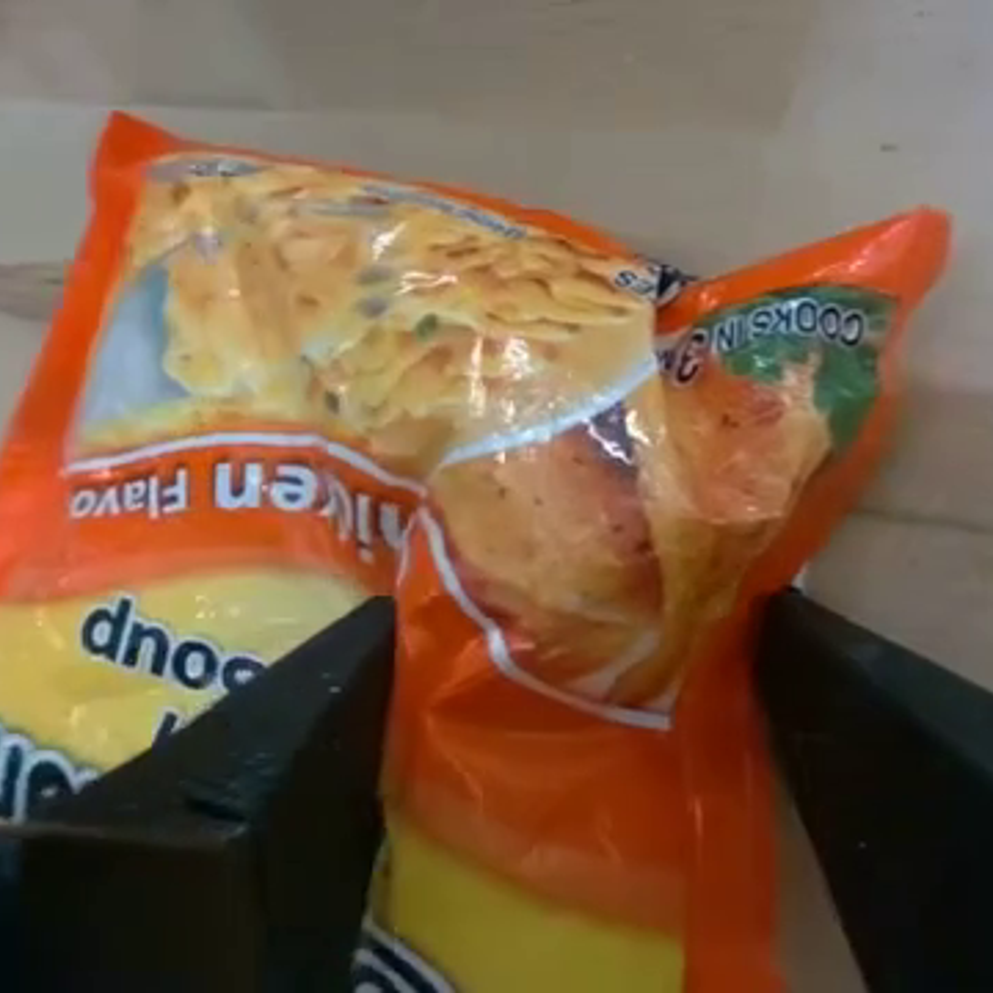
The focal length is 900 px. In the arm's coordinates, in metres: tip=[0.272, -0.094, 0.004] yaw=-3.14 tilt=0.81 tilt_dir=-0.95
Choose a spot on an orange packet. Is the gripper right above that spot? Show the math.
Orange packet: pixel (445, 525)
Spot straight below the gripper: (613, 654)
Gap right in the picture ≈ -0.007 m
Gap up in the picture ≈ 0.011 m
Picture right, in the arm's axes = (cos(yaw), sin(yaw)) = (cos(-3.14), sin(-3.14)) = (-1.000, -0.002)
Picture up, in the arm's axes = (-sin(yaw), cos(yaw)) = (0.002, -1.000)
Move = gap right × picture right + gap up × picture up = -0.007 × (-1.000, -0.002) + 0.011 × (0.002, -1.000) = (0.007, -0.011) m
Goal = tip + move = (0.272, -0.094) + (0.007, -0.011) = (0.279, -0.105) m
Length of the move = √(0.007² + (-0.011)²) = 0.013 m
Lined up (within 0.02 m)? 0.013 < 0.02, so yes
